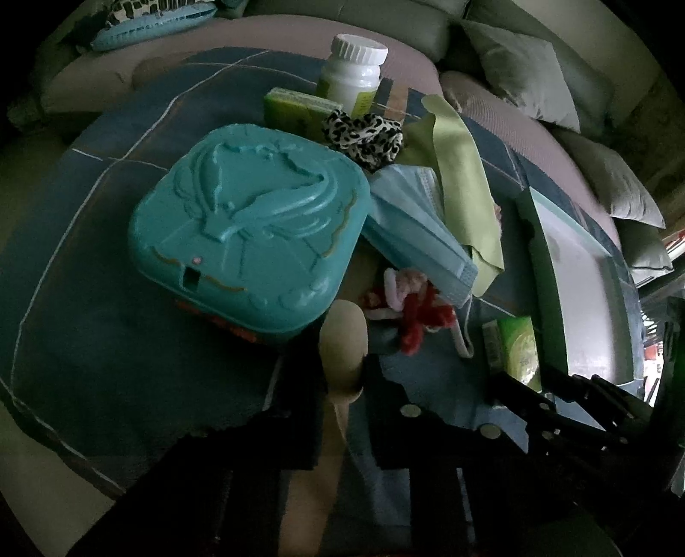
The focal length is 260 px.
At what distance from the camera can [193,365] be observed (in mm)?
124

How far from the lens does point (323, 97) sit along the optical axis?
20.3 centimetres

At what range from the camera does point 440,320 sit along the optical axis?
0.487 feet

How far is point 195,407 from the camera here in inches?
4.57

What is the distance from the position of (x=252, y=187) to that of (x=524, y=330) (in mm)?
194

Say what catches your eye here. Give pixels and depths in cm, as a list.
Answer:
- teal box [248,240]: 7.1 cm
- pale wooden spoon [343,347]: 10.8 cm

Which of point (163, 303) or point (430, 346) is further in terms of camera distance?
point (430, 346)

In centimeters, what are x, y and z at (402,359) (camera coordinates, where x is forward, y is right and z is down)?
(15.8, 3.8, 4.0)

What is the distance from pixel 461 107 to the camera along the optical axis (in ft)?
1.38

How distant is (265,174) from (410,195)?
0.331 feet

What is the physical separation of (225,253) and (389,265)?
0.408 ft

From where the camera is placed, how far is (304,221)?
7.8 centimetres

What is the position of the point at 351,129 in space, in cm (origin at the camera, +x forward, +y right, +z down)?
(14.6, 0.6, -10.6)

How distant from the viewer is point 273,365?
0.14m

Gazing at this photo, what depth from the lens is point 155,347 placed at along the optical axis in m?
0.12

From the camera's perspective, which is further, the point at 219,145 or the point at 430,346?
the point at 430,346

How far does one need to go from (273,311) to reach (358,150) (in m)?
0.15
